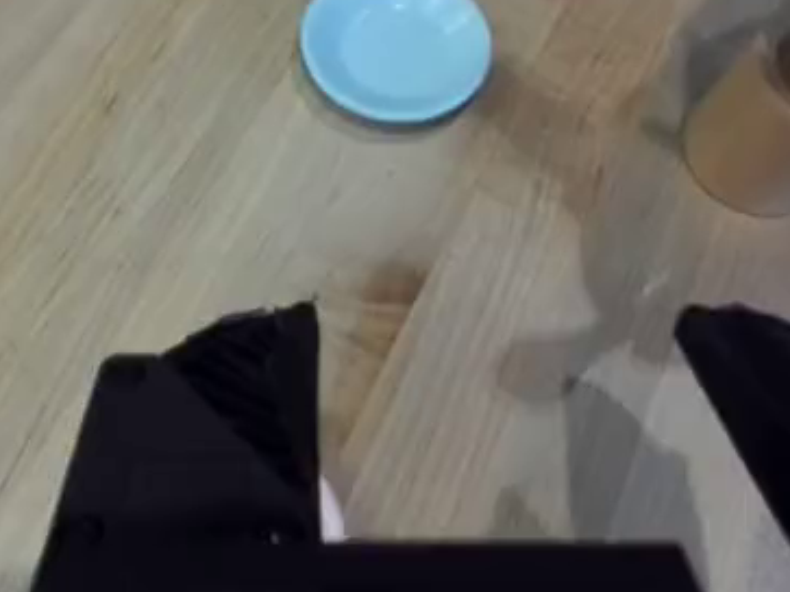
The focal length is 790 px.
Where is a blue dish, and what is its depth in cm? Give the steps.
Position in the image: (397, 31)
Opposite edges: (301, 45), (490, 45)
Size in the image = 490 - 301 = 189 px
Physical size ≈ 7.9 cm
Depth = focal length · physical size / size in the image = 790 · 7.9 / 189 = 33.0 cm
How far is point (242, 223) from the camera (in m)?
0.31
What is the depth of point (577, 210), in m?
0.31
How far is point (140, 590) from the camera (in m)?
0.10
